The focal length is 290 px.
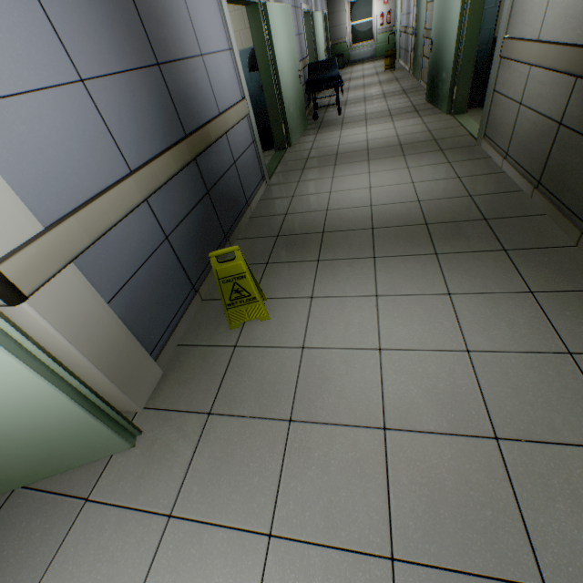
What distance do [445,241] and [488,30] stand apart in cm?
465

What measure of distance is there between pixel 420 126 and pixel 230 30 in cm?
350

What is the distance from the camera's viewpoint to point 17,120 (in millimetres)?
1261

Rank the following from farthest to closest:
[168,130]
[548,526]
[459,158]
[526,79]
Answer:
[459,158] > [526,79] > [168,130] > [548,526]

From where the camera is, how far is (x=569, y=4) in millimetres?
2232

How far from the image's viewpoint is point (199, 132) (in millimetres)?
2566

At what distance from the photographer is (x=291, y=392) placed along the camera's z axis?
5.74ft

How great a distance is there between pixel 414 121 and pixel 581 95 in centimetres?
372

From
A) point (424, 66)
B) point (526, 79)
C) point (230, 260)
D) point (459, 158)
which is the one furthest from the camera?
point (424, 66)

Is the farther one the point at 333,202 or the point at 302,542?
the point at 333,202

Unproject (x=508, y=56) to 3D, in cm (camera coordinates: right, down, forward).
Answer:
(230, -248, 309)

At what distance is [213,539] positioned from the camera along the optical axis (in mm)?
1284

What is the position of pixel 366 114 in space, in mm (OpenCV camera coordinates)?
(1689, -3982, 6551)

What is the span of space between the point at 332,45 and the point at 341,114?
10.7 meters

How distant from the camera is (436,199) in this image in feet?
10.2

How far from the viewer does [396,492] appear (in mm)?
1286

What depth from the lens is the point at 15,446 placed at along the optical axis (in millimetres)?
1396

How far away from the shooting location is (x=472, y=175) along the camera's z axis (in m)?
3.39

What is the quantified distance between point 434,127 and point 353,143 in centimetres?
135

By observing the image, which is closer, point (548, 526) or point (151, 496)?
point (548, 526)

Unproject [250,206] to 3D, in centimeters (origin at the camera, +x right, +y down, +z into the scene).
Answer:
(-53, -109, 372)

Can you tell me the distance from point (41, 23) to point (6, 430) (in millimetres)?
1888

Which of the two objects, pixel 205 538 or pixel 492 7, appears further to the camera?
pixel 492 7
